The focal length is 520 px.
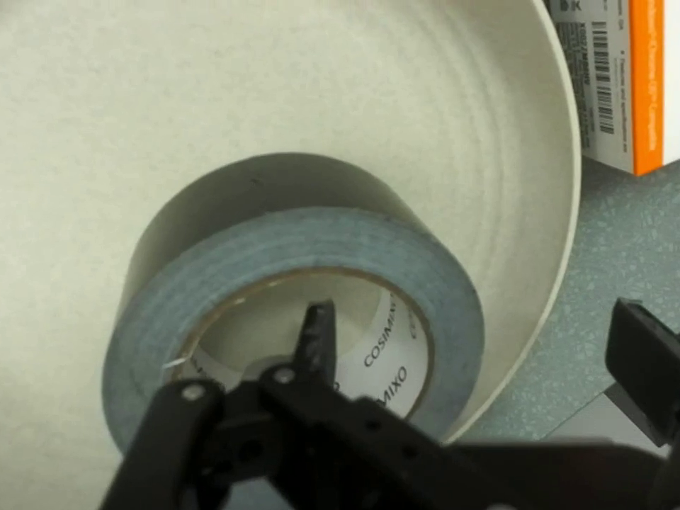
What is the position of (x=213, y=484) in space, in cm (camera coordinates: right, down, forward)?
(-2.7, 4.9, 11.2)

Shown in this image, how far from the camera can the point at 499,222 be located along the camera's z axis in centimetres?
19.4

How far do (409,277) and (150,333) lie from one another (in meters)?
0.067

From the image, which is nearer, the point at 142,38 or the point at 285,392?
the point at 285,392

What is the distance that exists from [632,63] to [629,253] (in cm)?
9.8

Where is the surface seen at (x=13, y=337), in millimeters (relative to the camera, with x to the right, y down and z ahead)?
(-112, 28, 185)

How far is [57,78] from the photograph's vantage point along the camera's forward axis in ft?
0.506

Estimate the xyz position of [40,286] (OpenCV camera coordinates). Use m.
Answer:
(-0.100, 0.011, 0.180)

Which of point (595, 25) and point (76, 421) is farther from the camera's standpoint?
point (76, 421)

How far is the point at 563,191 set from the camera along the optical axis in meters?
0.174

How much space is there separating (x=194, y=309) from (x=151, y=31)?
8.3cm

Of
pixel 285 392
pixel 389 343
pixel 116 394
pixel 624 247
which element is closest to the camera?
pixel 285 392

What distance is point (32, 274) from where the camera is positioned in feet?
0.584

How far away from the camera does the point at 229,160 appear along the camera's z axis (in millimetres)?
174

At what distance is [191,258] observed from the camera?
0.417 ft

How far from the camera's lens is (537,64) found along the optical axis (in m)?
0.161

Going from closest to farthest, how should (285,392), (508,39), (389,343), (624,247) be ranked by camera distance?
(285,392) → (508,39) → (389,343) → (624,247)

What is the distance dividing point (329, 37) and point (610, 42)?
9.0 centimetres

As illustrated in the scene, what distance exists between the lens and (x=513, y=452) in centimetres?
9.2

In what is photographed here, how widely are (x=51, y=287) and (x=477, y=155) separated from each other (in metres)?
0.155

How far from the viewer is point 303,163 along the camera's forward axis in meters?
0.163

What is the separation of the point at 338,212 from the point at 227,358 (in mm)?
94

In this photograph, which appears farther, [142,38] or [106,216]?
[106,216]
